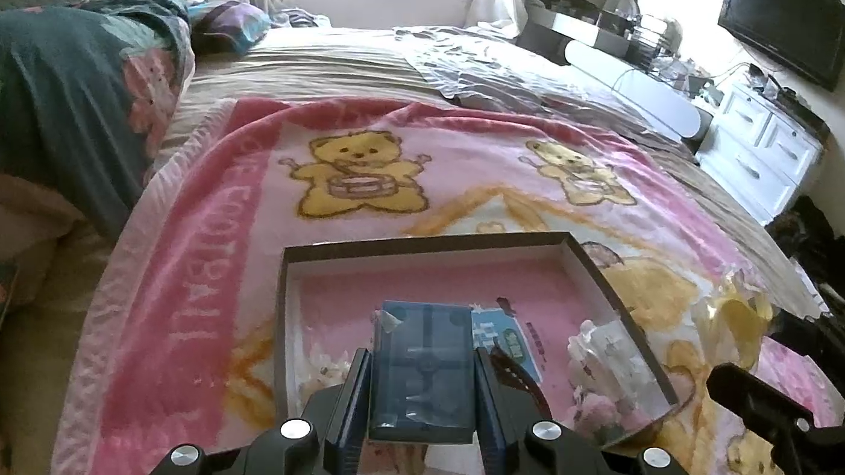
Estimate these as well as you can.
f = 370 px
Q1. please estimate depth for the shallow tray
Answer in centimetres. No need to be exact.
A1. 35 cm.

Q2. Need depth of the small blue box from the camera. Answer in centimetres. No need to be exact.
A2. 10 cm.

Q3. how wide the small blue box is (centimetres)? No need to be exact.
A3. 3 cm.

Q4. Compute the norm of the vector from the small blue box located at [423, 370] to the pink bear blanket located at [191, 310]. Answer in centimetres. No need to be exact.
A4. 28 cm.

